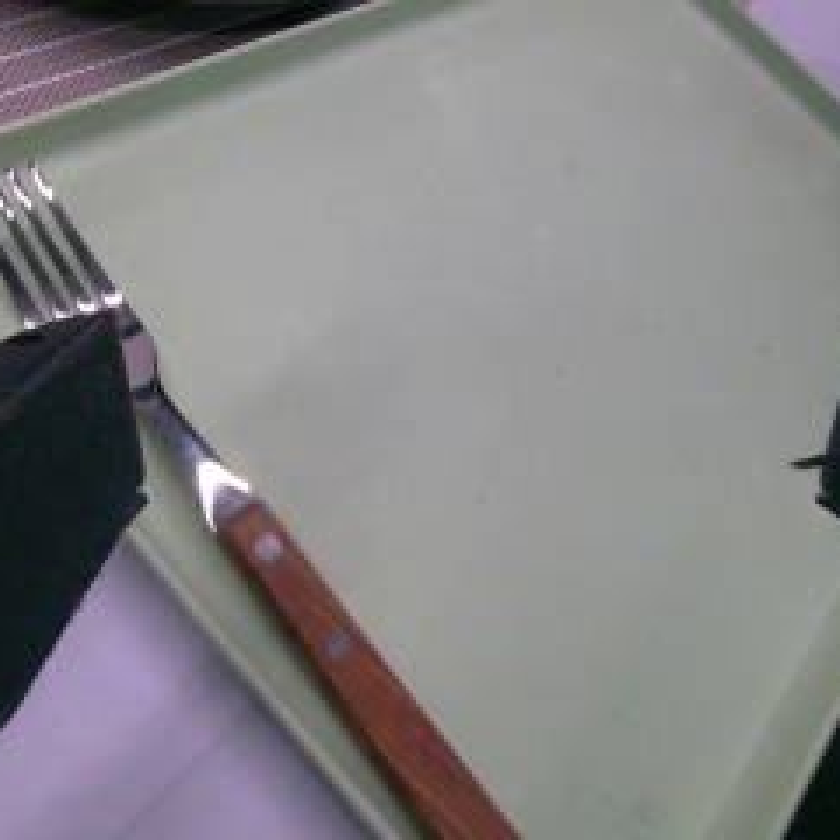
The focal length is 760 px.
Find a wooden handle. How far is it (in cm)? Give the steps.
Location: (439, 789)
Edges: (336, 704), (386, 666)
Span in pixels = √((386 - 336)² + (704 - 666)²) = 63 px
True span ≈ 1.3 cm
Distance = focal length · true span / span in pixels = 760 · 1.3 / 63 = 15.7 cm
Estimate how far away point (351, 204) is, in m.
0.242
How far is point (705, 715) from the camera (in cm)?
20.3
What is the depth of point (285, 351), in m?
0.209
